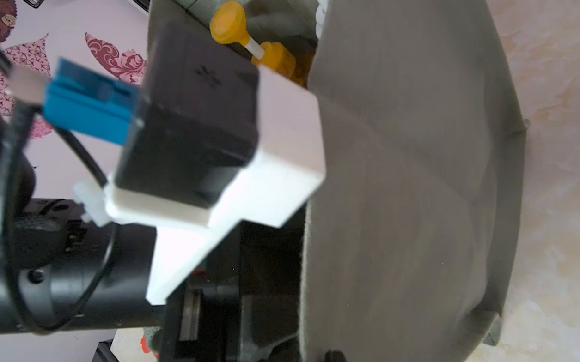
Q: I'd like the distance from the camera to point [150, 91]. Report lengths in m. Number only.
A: 0.07
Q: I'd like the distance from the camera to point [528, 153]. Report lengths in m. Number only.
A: 0.31
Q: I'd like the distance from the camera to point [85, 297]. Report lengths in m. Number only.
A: 0.14
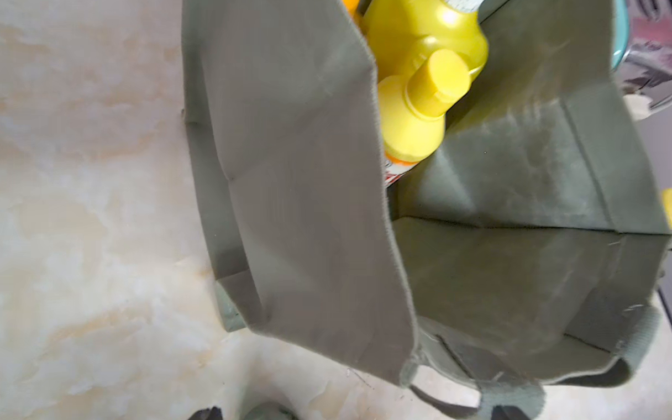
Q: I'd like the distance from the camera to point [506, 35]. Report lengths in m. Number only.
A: 0.28
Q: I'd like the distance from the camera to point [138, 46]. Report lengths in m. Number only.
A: 0.39
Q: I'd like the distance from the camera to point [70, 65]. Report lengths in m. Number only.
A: 0.36
